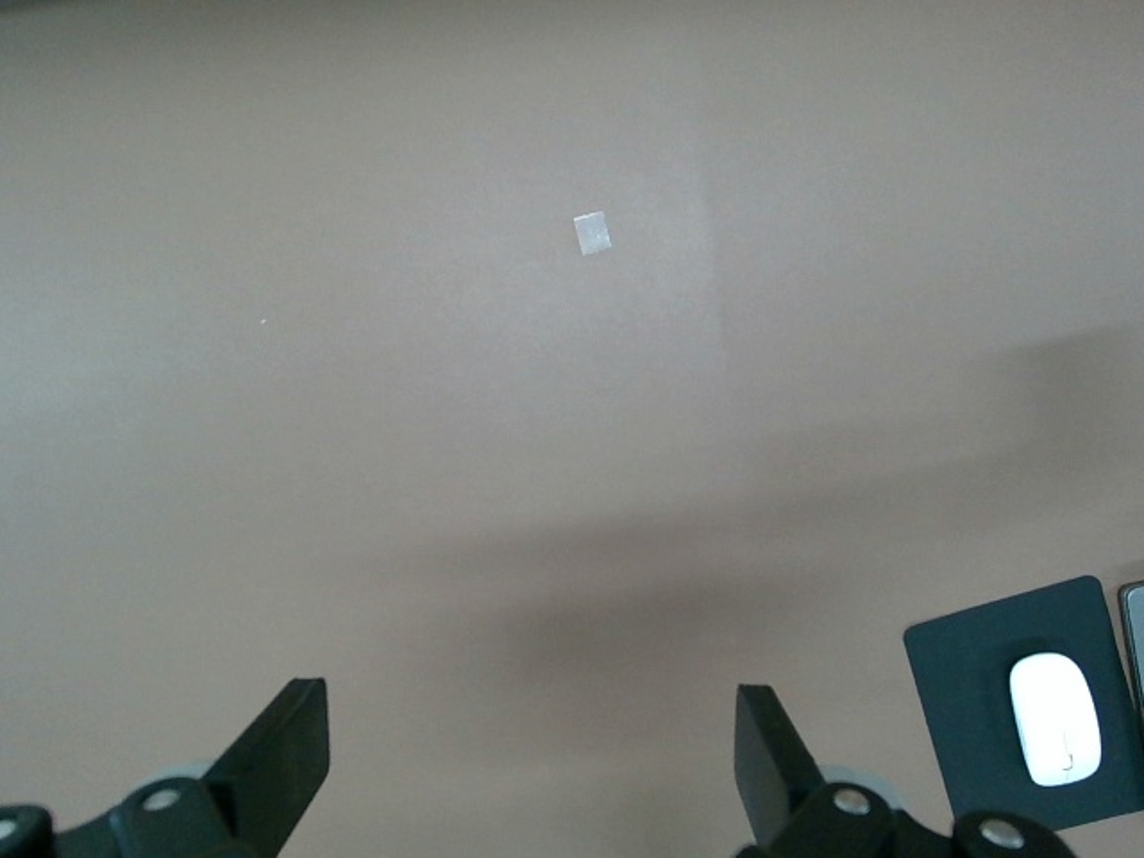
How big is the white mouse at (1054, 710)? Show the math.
True size ~ 10.8 cm
Opposite edges: (1042, 654), (1070, 783)
Size in pixels = sqrt((1070 - 1042)**2 + (783 - 654)**2) = 132 px
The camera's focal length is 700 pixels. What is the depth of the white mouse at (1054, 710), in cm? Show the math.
Depth = focal length * true size / size in pixels = 700 * 10.8 / 132 = 57.3 cm
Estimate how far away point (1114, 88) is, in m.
0.517
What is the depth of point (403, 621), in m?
0.586
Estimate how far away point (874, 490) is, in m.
0.556
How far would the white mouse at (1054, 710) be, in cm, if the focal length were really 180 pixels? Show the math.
Depth = focal length * true size / size in pixels = 180 * 10.8 / 132 = 14.7 cm
